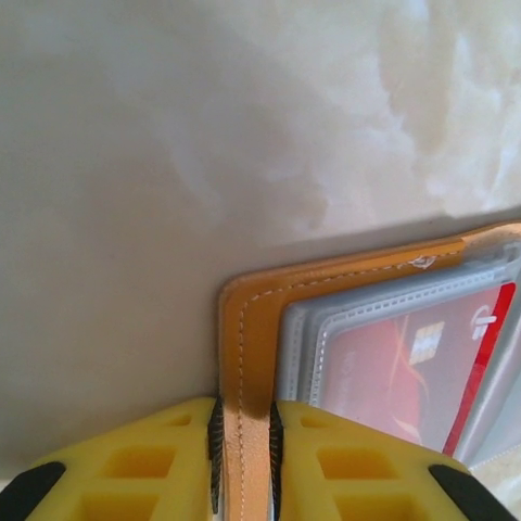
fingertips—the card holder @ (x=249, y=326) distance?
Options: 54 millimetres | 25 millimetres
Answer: 25 millimetres
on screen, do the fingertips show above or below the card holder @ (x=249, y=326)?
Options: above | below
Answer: below
